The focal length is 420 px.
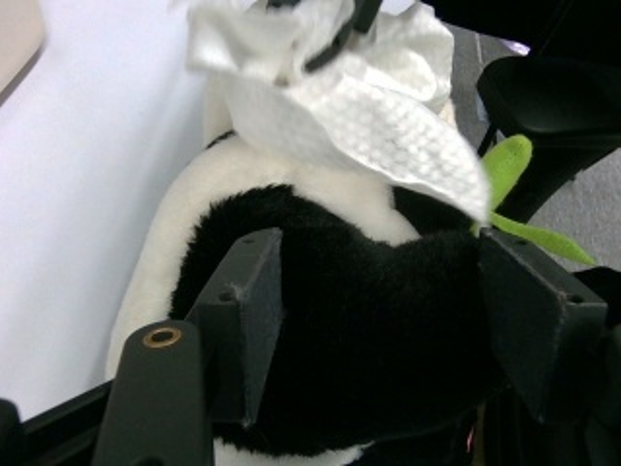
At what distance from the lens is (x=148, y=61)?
0.302 metres

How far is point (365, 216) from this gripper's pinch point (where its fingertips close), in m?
0.030

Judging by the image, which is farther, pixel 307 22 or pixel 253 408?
pixel 307 22

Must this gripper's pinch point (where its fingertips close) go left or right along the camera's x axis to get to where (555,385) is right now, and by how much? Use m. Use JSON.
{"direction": "right", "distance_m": 0.025}

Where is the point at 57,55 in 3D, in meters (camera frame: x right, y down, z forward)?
(-0.166, -0.117, 0.288)

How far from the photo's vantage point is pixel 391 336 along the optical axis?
0.345ft

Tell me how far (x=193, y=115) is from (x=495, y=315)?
9.82 inches

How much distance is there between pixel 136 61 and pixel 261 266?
10.65 inches

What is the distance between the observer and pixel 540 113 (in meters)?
0.327

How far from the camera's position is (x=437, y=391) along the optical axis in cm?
9.4

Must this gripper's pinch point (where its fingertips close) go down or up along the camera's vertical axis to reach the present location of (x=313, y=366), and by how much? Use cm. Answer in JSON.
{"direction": "down", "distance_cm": 2.4}

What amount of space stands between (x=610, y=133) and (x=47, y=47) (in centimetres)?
43.3

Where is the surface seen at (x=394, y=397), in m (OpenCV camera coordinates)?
(0.020, 0.039, 0.098)

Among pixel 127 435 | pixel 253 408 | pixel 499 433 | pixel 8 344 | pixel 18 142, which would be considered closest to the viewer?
pixel 127 435

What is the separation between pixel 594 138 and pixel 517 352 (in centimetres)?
33.8

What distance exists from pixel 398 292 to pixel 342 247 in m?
0.026

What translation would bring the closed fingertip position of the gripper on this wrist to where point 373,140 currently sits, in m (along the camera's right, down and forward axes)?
(0.001, -0.036, 0.015)

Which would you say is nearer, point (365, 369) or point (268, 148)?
point (365, 369)

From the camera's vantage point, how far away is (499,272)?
0.090 m

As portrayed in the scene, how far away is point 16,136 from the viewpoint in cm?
25.4

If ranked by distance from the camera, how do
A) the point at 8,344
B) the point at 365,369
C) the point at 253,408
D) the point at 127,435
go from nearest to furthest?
the point at 127,435, the point at 253,408, the point at 365,369, the point at 8,344

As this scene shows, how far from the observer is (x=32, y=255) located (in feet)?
0.734

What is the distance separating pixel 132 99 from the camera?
0.283m

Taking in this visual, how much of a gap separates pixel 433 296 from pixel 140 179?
210 millimetres

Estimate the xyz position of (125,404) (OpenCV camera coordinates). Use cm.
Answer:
(-2.3, 2.2, 5.5)

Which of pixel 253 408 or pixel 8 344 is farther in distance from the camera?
pixel 8 344

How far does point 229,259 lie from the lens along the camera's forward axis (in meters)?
0.089
